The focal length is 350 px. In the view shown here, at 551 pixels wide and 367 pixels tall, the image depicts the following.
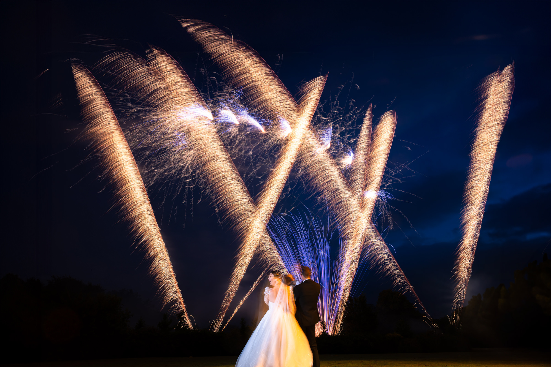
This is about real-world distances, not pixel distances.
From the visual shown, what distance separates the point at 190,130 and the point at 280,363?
10055mm

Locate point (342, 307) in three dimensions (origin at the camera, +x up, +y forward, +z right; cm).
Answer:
(-573, 1623, 309)

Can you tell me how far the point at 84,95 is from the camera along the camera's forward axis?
1399cm

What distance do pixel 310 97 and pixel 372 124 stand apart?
323 centimetres

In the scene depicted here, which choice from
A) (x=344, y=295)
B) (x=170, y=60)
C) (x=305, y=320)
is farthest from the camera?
(x=344, y=295)

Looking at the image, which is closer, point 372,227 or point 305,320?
point 305,320

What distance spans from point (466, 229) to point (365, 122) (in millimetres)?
6637

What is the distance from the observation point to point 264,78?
13953mm

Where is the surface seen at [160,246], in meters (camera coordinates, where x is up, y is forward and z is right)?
(-2.51, 14.03, -4.60)

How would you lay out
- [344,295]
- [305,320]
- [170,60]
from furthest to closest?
[344,295] → [170,60] → [305,320]

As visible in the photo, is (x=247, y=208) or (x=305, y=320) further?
(x=247, y=208)

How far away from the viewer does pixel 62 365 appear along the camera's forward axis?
10203 millimetres

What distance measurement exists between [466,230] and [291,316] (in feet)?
40.6

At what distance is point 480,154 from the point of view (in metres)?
15.8

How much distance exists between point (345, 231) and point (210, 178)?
648 centimetres

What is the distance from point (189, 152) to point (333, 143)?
6.03 m

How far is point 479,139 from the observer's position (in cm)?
1577

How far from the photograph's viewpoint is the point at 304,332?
674cm

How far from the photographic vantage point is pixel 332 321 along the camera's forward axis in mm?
16016

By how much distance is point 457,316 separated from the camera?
19938 mm

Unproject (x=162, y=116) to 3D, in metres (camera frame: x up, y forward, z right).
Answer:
(2.70, 14.23, -4.57)

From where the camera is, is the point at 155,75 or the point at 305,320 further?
the point at 155,75

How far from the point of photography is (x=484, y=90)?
51.3 feet
